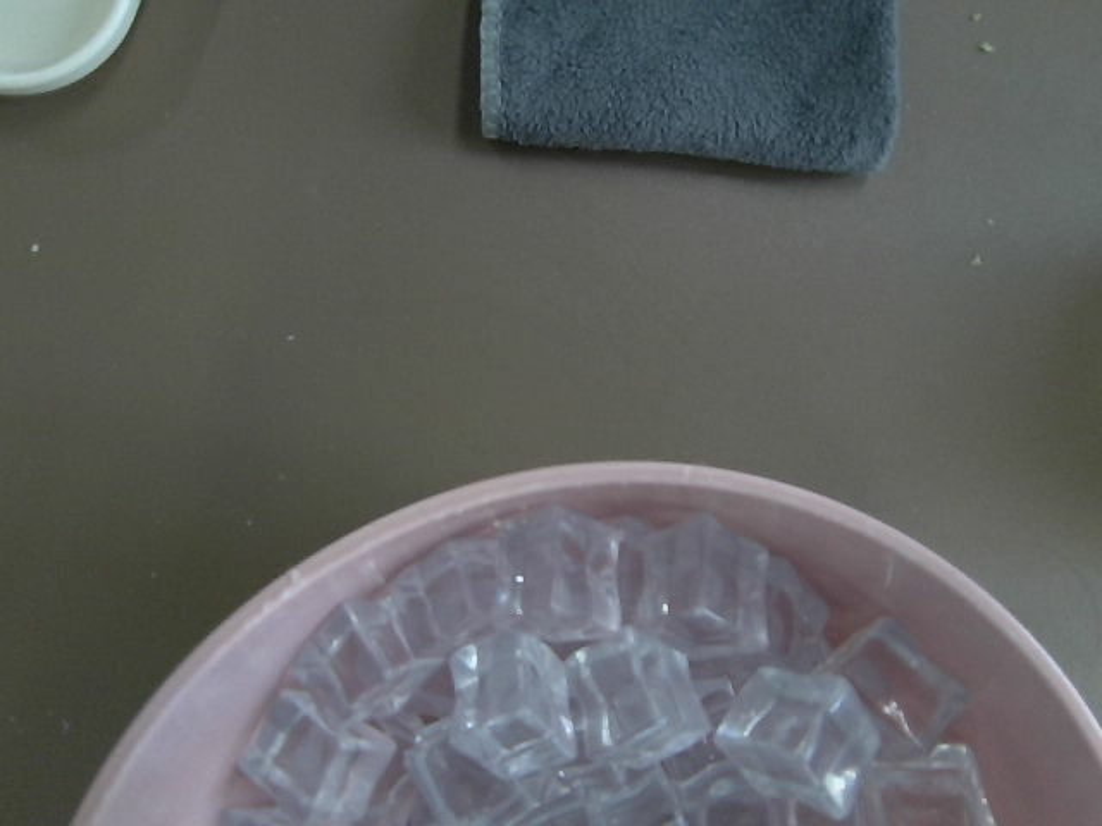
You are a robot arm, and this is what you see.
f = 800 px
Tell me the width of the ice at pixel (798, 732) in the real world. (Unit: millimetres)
The span of the ice at pixel (798, 732) from edge to edge is 31 mm.
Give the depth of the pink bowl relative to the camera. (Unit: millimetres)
Seen from the camera, the pink bowl lies at a depth of 154 mm.
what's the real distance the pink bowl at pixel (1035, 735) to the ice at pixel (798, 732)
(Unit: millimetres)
distance from the pink bowl at pixel (1035, 735) to the ice at pixel (798, 732) is roughly 45 mm
